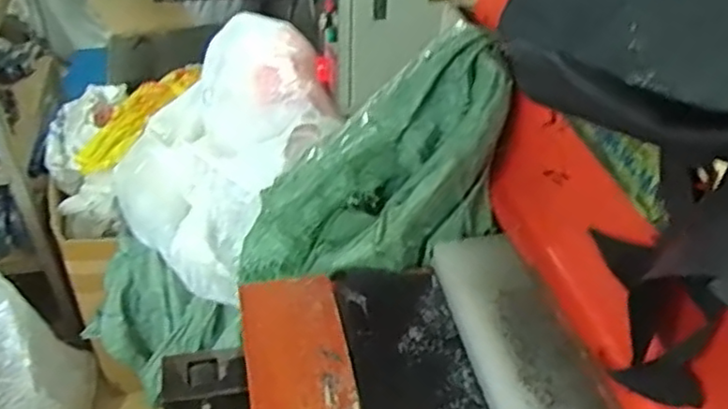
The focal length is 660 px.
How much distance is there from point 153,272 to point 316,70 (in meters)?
0.55

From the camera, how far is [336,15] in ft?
4.02

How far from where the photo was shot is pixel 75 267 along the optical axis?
1396 mm

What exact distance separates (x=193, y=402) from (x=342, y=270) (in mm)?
233

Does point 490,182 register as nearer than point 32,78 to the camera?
Yes

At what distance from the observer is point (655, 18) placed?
436 millimetres

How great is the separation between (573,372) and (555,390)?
0.04 metres

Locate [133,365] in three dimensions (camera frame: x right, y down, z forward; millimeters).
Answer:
(-515, 359, 1419)

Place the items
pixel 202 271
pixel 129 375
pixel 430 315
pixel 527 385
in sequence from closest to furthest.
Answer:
1. pixel 527 385
2. pixel 430 315
3. pixel 202 271
4. pixel 129 375

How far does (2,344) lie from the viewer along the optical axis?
132.6 centimetres

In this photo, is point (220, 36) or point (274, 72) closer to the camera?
point (274, 72)

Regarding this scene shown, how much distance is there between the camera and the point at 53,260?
4.985 ft

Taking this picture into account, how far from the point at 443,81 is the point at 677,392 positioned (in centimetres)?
41.5

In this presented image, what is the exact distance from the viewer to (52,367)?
1.48m

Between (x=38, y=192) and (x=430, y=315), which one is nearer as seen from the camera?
(x=430, y=315)

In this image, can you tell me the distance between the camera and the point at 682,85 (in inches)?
14.80

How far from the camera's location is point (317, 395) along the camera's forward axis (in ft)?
2.19

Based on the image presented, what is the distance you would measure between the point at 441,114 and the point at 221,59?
28.81 inches

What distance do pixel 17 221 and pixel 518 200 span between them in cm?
123.6

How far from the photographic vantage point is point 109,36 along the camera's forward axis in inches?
104.16

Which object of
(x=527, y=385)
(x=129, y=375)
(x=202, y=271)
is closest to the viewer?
(x=527, y=385)

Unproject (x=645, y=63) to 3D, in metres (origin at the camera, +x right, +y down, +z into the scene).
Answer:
(0.161, -0.081, 0.403)

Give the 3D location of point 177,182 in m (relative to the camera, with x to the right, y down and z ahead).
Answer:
(-0.386, -0.046, 1.334)
